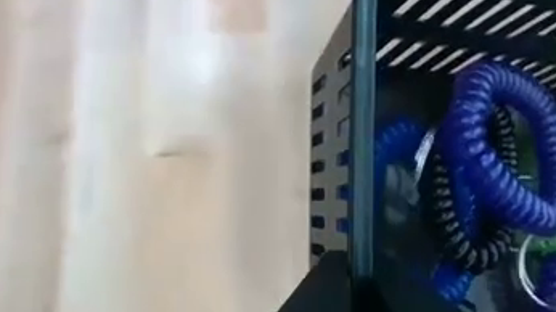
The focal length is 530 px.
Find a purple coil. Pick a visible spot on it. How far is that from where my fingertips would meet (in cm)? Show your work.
Where the fingertips would meet: pixel (366, 282), depth ≈ 10.9 cm
Purple coil: pixel (490, 84), depth ≈ 15.5 cm
Forward = object depth − fingertip depth = 15.5 − 10.9 = 4.6 cm
Right of the fingertips ≈ 4.1 cm
Down from the fingertips ≈ -5.1 cm
Distance = √(forward² + right² + down²) = √(4.6² + 4.1² + (-5.1)²) = 8.0 cm
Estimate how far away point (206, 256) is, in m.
0.306
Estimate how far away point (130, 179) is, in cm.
32.2
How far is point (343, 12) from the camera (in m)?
0.381
